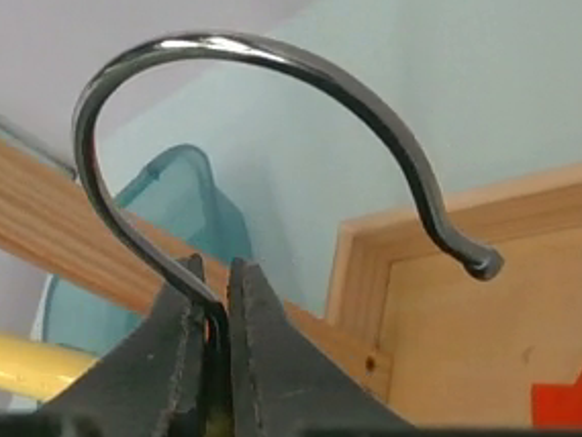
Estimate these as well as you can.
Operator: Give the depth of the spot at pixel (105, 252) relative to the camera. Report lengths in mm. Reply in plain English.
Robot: From where the picture was taken, the spot at pixel (105, 252) is about 413 mm away.
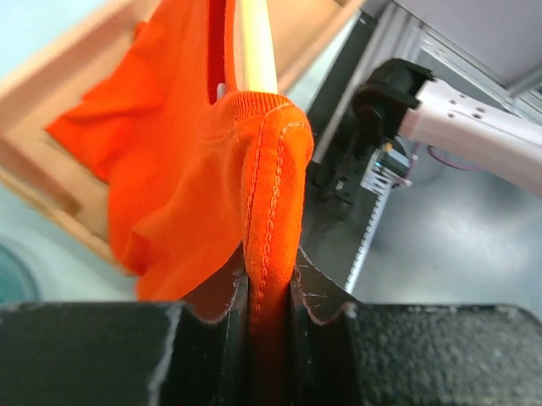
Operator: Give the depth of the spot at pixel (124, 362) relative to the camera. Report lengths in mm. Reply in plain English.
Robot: From where the picture was taken, the spot at pixel (124, 362) is about 31 mm away.
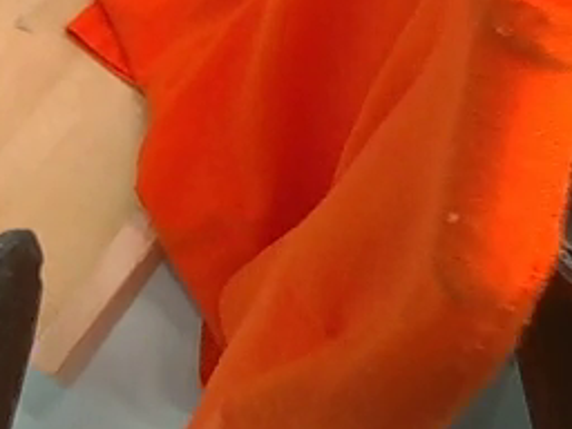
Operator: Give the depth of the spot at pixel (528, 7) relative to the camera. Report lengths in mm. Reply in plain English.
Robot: From where the picture was taken, the spot at pixel (528, 7) is about 84 mm away.
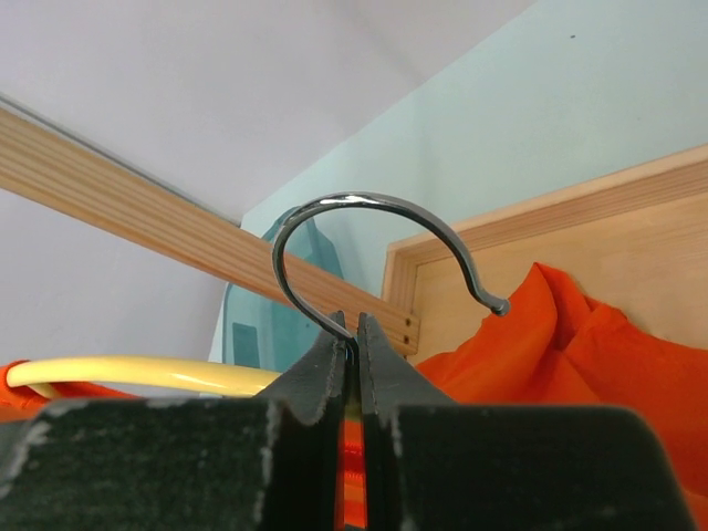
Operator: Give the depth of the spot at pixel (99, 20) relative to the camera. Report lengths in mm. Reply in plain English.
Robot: From where the picture was taken, the spot at pixel (99, 20) is about 699 mm away.
